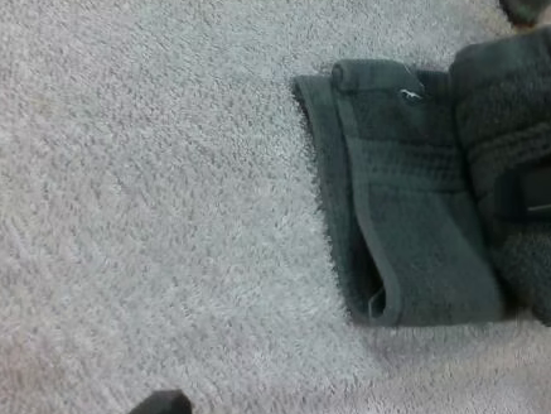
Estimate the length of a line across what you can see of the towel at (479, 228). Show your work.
Actual size ≈ 13.3 cm
Opposite edges: (444, 73), (500, 318)
Apparent size = √((500 − 444)² + (318 − 73)²) = 251 px
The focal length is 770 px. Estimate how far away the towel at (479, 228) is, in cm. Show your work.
Distance from the camera = focal length × actual size ÷ apparent size = 770 × 13.3 ÷ 251 = 40.8 cm
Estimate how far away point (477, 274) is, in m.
0.384
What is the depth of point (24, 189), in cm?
27.0
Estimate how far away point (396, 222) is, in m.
0.365
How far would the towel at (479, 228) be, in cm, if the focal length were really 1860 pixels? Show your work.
Distance from the camera = focal length × actual size ÷ apparent size = 1860 × 13.3 ÷ 251 = 98.6 cm
